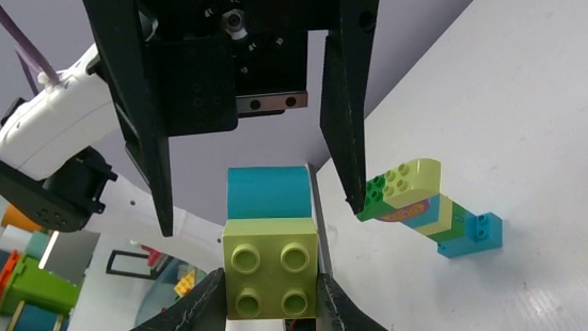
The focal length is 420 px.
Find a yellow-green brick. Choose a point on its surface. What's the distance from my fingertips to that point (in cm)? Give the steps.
Where the fingertips would meet: pixel (272, 279), depth ≈ 14.9 cm
Yellow-green brick: pixel (270, 253), depth ≈ 14.1 cm
Forward = object depth - fingertip depth = 14.1 - 14.9 = -0.8 cm
Right of the fingertips ≈ 0.0 cm
Down from the fingertips ≈ -1.0 cm
Distance = √(forward² + right² + down²) = √((-0.8)² + 0.0² + (-1.0)²) = 1.3 cm
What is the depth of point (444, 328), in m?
0.43
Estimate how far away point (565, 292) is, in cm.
34.1
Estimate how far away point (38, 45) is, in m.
0.65
